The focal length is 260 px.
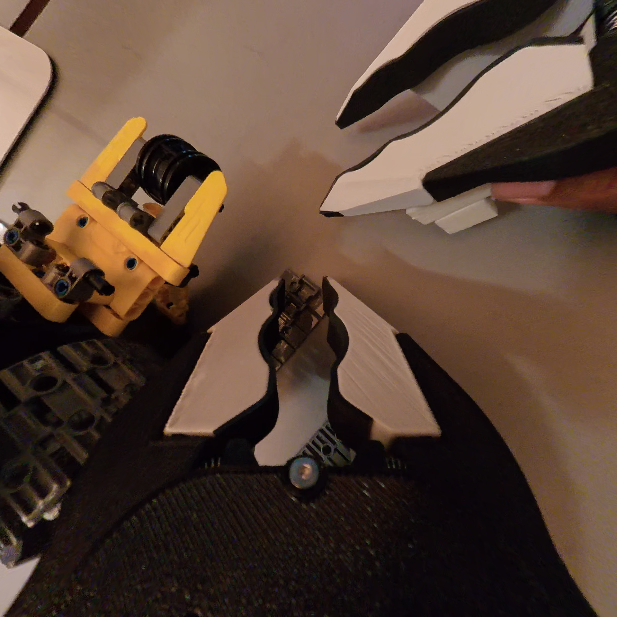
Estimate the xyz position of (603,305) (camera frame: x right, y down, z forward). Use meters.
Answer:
(0.158, -0.001, 0.139)

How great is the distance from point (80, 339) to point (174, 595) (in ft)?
0.30

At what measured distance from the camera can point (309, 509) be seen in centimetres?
4.7

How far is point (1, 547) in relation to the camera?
0.06 meters

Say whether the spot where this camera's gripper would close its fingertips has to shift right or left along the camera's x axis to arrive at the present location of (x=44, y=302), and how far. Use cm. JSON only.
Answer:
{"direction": "left", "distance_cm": 9.1}

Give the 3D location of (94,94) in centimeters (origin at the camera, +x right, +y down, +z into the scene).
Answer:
(-17.2, -17.2, 20.8)

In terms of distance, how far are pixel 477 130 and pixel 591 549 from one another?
20.3cm

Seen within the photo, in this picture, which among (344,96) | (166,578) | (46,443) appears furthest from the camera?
(344,96)

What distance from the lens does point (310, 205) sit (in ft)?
0.56

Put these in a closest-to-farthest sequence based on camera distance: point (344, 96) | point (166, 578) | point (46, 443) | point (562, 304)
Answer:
point (166, 578)
point (46, 443)
point (562, 304)
point (344, 96)

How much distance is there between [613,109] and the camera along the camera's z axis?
5.6 centimetres

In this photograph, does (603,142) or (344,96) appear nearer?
(603,142)

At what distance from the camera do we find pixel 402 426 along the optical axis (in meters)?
0.07

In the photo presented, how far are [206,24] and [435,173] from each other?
9.31 inches

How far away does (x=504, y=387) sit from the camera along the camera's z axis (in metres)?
0.14

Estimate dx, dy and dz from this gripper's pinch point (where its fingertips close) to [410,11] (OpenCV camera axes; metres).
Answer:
(0.068, -0.182, 0.019)

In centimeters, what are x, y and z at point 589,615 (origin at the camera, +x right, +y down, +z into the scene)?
(4.3, 4.7, 3.9)

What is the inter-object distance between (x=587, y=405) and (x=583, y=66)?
6.09 inches

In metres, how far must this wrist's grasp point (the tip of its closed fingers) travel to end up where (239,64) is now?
0.17

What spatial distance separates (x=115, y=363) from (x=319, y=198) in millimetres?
143

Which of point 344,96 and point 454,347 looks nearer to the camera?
point 454,347

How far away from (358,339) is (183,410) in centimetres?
5.8

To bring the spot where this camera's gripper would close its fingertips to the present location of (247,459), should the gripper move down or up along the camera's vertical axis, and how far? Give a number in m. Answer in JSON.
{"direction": "down", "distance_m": 0.048}

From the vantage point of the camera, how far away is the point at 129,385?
0.08 meters

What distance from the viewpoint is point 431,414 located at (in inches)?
2.65

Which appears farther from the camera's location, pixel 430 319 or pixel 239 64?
pixel 239 64

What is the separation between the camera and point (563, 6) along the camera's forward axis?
0.289 feet
